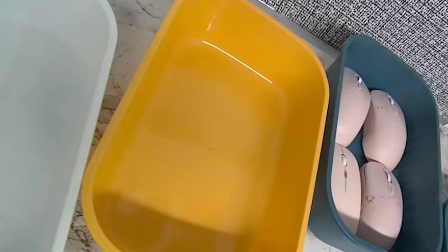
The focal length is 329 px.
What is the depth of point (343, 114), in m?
0.38
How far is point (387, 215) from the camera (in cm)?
35.9
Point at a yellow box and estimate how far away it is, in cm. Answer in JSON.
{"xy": [212, 171], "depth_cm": 30.7}
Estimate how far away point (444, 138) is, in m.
0.53
